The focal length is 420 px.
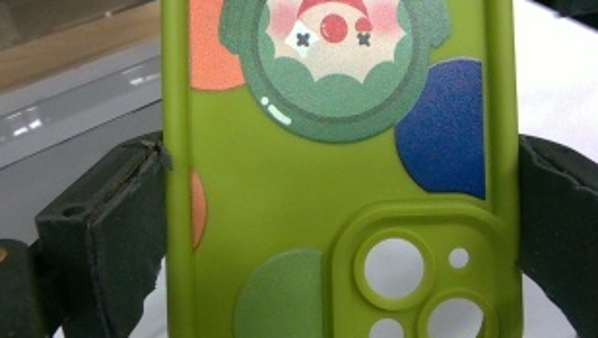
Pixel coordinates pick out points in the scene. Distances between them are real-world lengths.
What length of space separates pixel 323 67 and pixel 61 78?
31.0cm

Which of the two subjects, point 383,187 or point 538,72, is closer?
point 383,187

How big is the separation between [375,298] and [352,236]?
0.042 feet

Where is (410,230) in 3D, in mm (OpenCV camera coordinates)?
(22, 12, 83)

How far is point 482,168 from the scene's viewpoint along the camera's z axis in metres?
0.083

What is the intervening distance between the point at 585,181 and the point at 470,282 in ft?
0.094

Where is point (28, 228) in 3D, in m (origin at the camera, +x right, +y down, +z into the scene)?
(-0.155, 0.034, 0.241)

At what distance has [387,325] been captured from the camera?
0.084 metres

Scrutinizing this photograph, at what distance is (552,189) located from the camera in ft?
0.244

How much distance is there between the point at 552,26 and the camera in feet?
1.296

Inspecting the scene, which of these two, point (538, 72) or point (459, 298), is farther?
point (538, 72)

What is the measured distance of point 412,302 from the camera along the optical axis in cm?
8.3

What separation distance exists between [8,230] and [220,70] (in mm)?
224

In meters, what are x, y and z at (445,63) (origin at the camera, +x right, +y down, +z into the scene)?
(0.029, -0.021, 0.082)

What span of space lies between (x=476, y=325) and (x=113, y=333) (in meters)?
0.067

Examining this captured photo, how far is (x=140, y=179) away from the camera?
0.073 meters

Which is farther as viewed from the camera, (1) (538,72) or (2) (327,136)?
(1) (538,72)

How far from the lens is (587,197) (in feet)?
0.218

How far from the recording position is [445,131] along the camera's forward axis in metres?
0.083

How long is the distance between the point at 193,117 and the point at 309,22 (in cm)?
3.0

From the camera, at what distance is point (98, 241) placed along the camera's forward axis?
62mm
